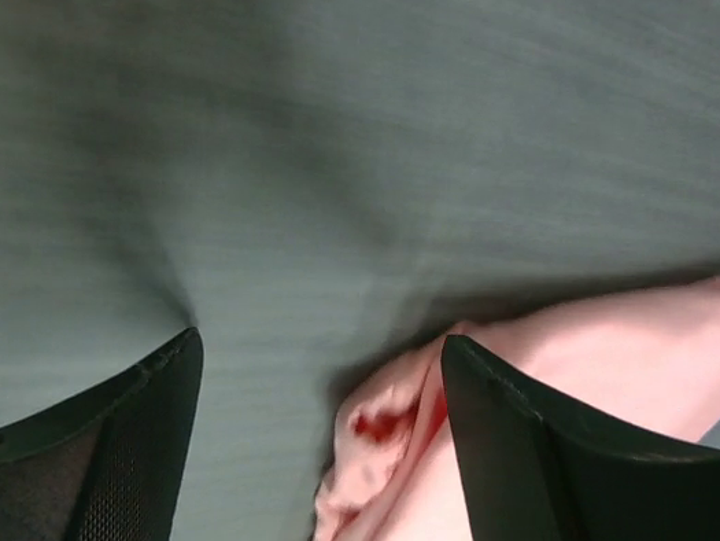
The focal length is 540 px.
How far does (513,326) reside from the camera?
20.6cm

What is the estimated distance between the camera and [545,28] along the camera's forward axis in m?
0.13

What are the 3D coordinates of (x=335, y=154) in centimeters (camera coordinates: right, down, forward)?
(-0.6, -2.8, 13.2)

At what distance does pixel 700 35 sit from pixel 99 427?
180 millimetres

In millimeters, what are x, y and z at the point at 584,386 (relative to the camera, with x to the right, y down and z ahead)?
(92, 47, 223)

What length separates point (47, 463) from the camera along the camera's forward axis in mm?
64

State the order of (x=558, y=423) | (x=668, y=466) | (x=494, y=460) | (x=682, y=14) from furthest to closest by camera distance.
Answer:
(x=682, y=14), (x=494, y=460), (x=558, y=423), (x=668, y=466)

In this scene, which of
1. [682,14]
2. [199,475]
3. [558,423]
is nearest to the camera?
[558,423]

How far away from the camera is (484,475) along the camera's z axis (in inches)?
4.34

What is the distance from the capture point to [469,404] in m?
0.12

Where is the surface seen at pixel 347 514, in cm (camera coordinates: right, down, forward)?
(-0.6, 11.1, 24.4)

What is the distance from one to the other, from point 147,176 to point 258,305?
0.05 m

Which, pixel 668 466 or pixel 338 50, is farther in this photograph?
pixel 338 50

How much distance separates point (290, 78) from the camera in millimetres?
115

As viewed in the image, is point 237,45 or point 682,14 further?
point 682,14

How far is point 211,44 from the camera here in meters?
0.10

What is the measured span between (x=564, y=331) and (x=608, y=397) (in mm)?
53

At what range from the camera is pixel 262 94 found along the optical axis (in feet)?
0.38

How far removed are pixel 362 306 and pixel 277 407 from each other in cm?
5.1

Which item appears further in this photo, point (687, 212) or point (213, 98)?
point (687, 212)

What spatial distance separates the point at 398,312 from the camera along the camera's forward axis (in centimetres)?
18.4

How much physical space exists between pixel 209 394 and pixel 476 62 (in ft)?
0.41

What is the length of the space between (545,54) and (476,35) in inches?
0.90
